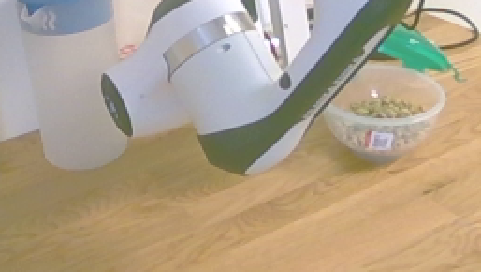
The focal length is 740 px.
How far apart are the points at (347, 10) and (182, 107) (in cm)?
24.7
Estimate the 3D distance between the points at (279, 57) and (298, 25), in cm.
4.4
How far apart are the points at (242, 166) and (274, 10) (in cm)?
22.9
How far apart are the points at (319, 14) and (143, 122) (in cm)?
23.5
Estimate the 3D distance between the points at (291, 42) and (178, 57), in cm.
21.6
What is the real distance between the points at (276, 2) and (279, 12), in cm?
1.2
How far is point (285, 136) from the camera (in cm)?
63.2
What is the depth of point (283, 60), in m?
0.839
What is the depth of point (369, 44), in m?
0.560
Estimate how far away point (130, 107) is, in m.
0.705
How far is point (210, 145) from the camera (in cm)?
66.3
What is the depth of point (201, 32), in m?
0.659
